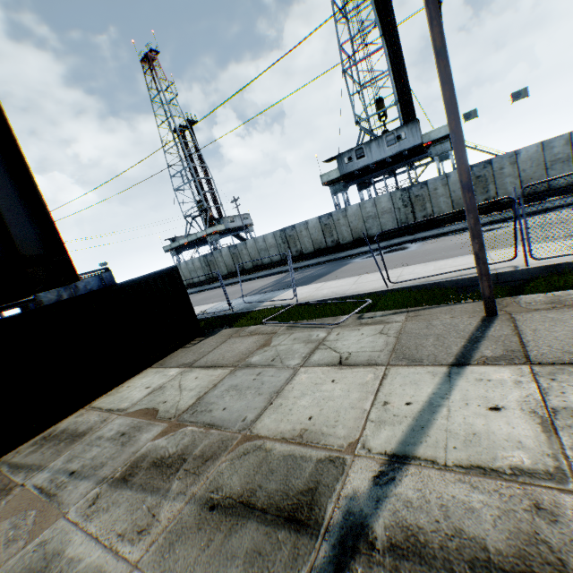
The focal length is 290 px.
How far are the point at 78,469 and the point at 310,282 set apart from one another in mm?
12963

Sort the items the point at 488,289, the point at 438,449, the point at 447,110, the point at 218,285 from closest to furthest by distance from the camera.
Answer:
the point at 438,449 < the point at 447,110 < the point at 488,289 < the point at 218,285

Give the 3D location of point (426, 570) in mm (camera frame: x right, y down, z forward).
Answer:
(1122, 2277, 2295)

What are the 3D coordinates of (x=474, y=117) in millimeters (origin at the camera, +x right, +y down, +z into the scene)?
(13165, -11846, 20109)

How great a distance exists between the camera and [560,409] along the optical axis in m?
3.32

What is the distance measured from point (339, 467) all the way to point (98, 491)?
12.6 ft

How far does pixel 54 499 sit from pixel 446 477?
19.0 ft

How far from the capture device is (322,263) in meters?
22.4

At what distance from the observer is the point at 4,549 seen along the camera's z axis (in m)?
3.90

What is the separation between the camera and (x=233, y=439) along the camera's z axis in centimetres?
465

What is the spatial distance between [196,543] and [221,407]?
2.64m

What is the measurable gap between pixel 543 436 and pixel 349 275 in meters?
12.2

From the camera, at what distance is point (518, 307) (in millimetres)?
5895

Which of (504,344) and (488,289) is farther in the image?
(488,289)

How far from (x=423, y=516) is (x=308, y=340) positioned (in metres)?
5.09

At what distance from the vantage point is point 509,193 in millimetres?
17984

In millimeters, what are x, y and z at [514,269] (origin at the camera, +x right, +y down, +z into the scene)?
(6406, -491, 8055)

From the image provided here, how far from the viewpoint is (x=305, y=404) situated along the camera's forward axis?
4.96 m

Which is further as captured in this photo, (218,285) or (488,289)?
(218,285)

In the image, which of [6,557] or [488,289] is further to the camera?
[488,289]

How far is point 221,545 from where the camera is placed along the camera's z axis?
301cm

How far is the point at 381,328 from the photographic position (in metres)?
7.00

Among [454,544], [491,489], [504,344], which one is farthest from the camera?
[504,344]
